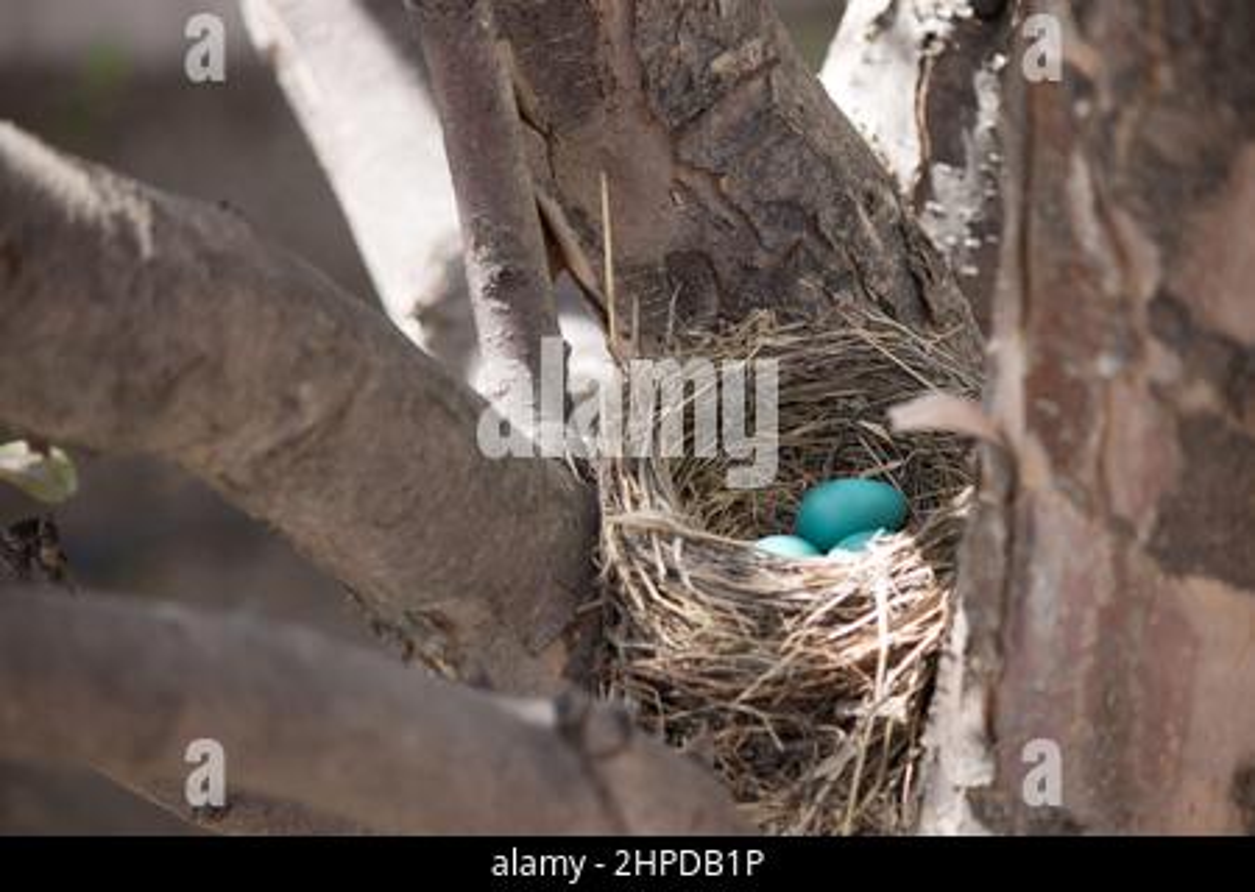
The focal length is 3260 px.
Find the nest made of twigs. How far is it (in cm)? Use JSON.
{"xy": [796, 623], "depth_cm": 77.6}
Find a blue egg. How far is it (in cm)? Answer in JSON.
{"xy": [849, 511], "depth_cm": 84.9}
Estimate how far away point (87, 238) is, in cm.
62.5
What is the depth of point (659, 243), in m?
0.88
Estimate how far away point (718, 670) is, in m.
0.77
